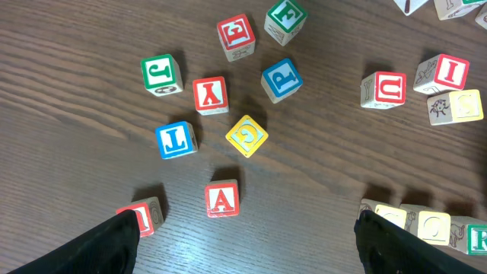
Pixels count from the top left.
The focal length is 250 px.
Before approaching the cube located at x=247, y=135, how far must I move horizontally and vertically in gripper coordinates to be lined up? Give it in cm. The gripper should go 0.3 centimeters right and 2.9 centimeters down.
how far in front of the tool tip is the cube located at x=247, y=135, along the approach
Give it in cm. 13.8 centimeters.
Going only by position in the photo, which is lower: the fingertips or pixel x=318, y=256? In the photo, pixel x=318, y=256 appears lower than the fingertips.
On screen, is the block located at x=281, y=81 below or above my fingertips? The block located at x=281, y=81 appears above the fingertips in the image.
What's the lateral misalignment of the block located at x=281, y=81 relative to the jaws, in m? Something like 0.035 meters right.
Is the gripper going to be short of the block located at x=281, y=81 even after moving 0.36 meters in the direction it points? No.
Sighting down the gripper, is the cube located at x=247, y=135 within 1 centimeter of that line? No.
